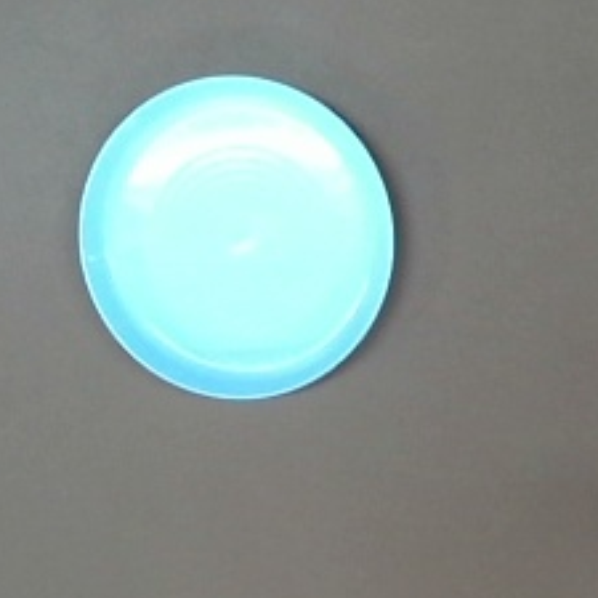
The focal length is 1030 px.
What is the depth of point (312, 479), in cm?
63.8
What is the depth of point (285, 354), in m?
0.618
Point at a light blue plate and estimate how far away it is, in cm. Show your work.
Pixel: (235, 211)
Edge pixels: (236, 78), (236, 397)
Size in the image = 397 - 78 = 319 px
True size: about 18.3 cm
Distance = focal length * true size / size in the image = 1030 * 18.3 / 319 = 59.1 cm
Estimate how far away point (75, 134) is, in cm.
60.7
